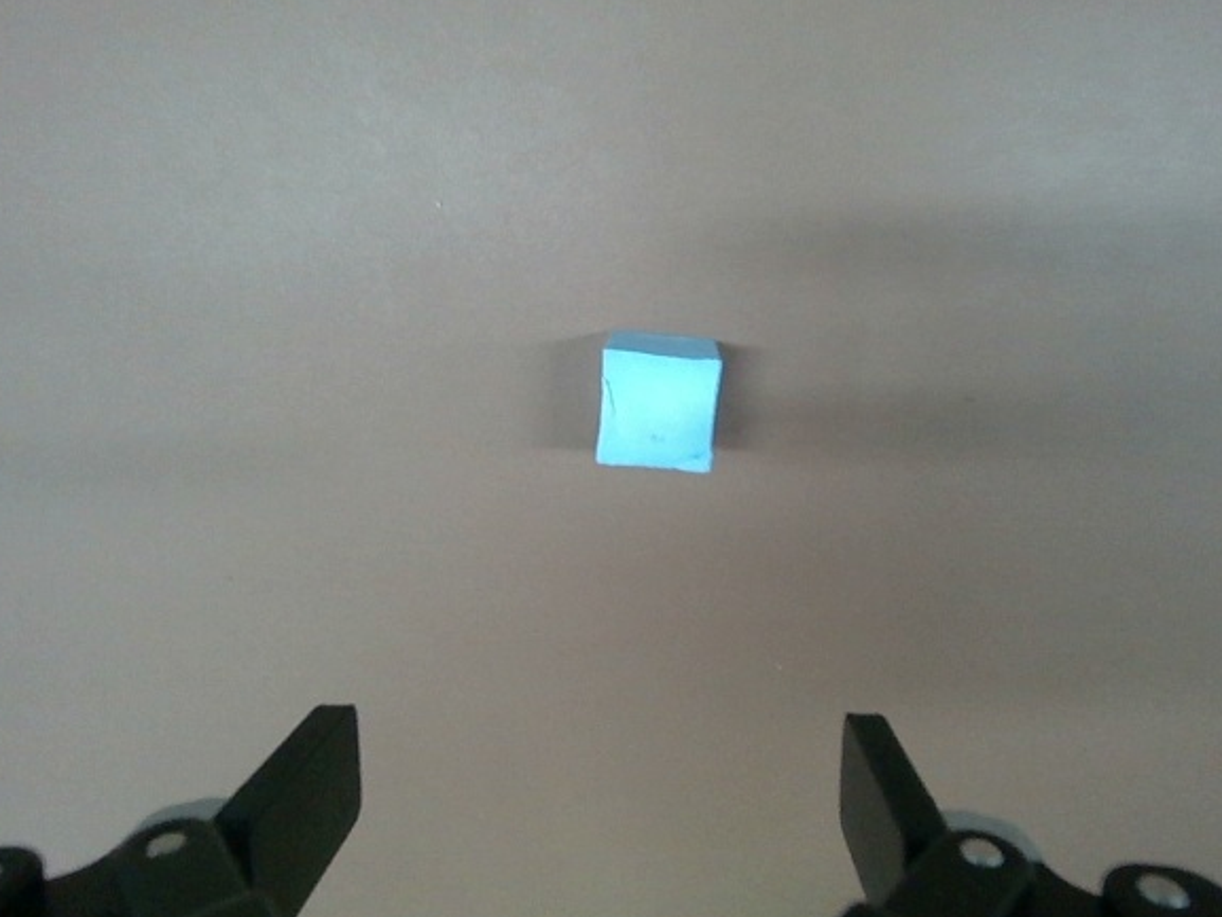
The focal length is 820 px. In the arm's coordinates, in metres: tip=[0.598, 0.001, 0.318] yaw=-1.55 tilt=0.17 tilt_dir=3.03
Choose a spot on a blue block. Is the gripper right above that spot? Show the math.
Blue block: at (659, 403)
Where the gripper would land: (643, 437)
Offset right in the image ≈ 0.009 m
Offset up in the image ≈ 0.018 m
Image right, in the arm's axes = (cos(yaw), sin(yaw)) = (cos(-1.55), sin(-1.55)) = (0.021, -1.000)
Image up, in the arm's axes = (-sin(yaw), cos(yaw)) = (1.000, 0.021)
Move = offset right × image right + offset up × image up = 0.009 × (0.021, -1.000) + 0.018 × (1.000, 0.021) = (0.018, -0.009) m
Goal = tip + move = (0.598, 0.001) + (0.018, -0.009) = (0.616, -0.008) m
Distance to move = √(0.018² + (-0.009)²) = 0.02012 m
Lined up (within 0.02 m)? 0.02012 ≥ 0.02, so no
